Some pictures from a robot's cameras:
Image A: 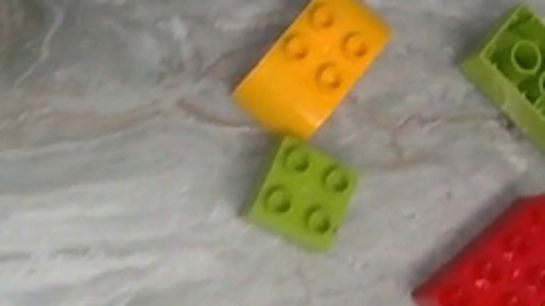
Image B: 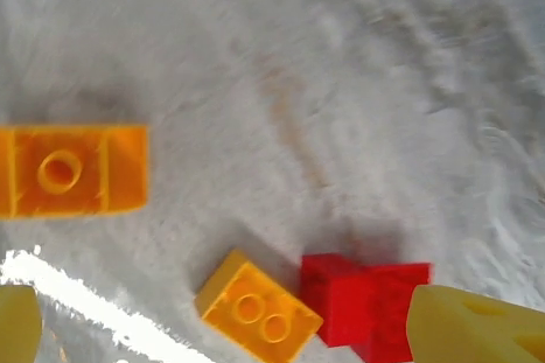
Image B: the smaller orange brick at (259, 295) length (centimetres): 5.2
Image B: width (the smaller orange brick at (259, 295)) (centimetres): 3.2
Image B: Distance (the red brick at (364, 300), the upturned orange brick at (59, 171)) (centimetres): 13.9
